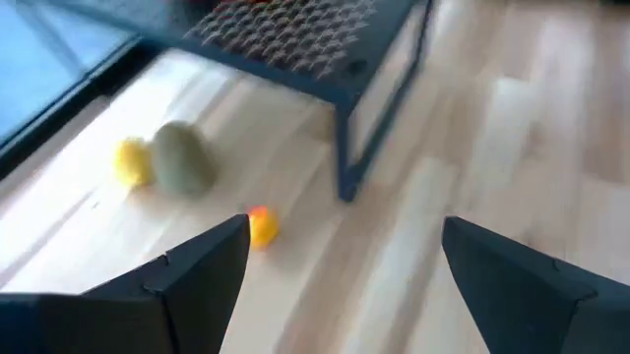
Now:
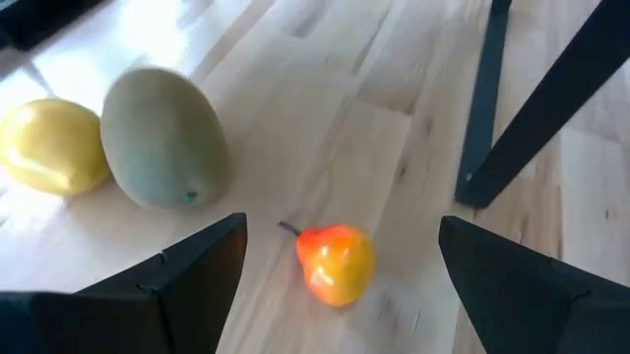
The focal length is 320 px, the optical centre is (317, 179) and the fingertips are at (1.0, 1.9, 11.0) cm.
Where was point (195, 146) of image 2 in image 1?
[193, 166]
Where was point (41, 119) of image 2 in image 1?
[124, 151]
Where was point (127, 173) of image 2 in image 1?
[162, 177]
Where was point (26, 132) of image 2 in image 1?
[117, 157]
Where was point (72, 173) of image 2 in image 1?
[138, 176]
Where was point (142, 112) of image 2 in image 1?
[168, 149]
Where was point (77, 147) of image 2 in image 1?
[140, 164]
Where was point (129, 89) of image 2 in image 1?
[163, 137]
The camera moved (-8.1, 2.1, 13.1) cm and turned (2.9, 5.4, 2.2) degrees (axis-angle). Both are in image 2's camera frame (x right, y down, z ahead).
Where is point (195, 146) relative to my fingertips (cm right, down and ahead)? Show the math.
Same point in image 1: (193, 166)
Lens distortion: small
Without the rotation = (193, 166) rotated by (-2.9, -5.4, -2.2) degrees = (157, 188)
Parallax in y = 188 - 146 = 42 px
Pixels from centre = 188 - 179 = 9 px
Depth = (focal length × move down - pixels from centre × move ahead) / parallax = (320 × 2.1 - 9 × 13.1) / 42 = (672 - 117.9) / 42 = 554.1 / 42 = 13.2 cm
Right of the camera = (x - centre x) × depth / focal length = (195 - 317) × 13.2 / 320 = -5.0 cm
Down from the camera = (y - centre y) × depth / focal length = (146 - 179) × 13.2 / 320 = -1.4 cm
From the fingertips = (right, down, depth) - fingertips = (-5.0, -1.4, 13.2) - (1.0, 1.9, 11.0) = (-6.0, -3.3, 2.2) cm
Between the fingers? no
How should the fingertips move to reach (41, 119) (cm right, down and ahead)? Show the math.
Same point in image 1: (124, 151)
Lens distortion: small
Without the rotation = (124, 151) rotated by (-2.9, -5.4, -2.2) degrees = (80, 174)
Parallax in y = 174 - 119 = 55 px
Pixels from centre = 174 - 179 = -5 px
Depth = (focal length × move down - pixels from centre × move ahead) / parallax = (320 × 2.1 - (-5) × 13.1) / 55 = (672 - (-65.5)) / 55 = 737.5 / 55 = 13.4 cm
Right of the camera ≈ -11.7 cm
Down from the camera ≈ -2.6 cm
From the fingertips = (right, down, depth) - fingertips = (-11.7, -2.6, 13.4) - (1.0, 1.9, 11.0) = (-12.7, -4.5, 2.4) cm
Between the fingers? no
